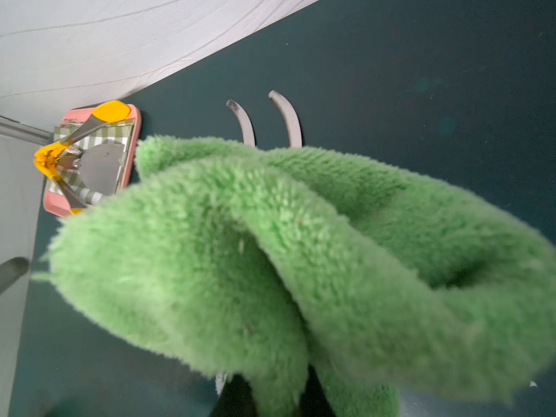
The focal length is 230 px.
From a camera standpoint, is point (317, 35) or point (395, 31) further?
point (317, 35)

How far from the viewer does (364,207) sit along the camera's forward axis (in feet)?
0.251

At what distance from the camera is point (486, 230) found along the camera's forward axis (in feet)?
0.218

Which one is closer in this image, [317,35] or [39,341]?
[317,35]

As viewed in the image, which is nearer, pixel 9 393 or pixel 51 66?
pixel 51 66

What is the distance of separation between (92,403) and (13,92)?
582mm

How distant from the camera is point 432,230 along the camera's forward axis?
69 millimetres

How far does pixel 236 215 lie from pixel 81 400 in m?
0.544

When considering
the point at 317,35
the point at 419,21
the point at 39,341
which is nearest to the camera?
the point at 419,21

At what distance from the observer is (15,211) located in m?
0.542

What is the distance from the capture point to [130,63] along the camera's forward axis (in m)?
0.398

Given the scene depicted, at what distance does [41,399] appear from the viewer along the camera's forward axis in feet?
1.419

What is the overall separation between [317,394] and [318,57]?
1.004 ft

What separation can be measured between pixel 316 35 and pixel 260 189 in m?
0.302

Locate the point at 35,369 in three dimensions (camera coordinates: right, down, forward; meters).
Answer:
(-0.499, 0.310, 0.456)

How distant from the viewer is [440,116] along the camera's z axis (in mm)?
218

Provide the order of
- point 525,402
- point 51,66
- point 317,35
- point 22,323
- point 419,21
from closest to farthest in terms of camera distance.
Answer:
point 525,402, point 419,21, point 317,35, point 51,66, point 22,323

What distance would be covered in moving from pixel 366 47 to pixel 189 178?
280 millimetres

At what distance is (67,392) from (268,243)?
58.6cm

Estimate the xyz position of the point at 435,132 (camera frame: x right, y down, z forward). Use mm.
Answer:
(141, -63, 218)

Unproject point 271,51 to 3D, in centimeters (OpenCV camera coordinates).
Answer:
(-1.0, -19.6, 31.1)

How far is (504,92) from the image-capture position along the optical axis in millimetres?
202

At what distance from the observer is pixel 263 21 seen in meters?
0.324
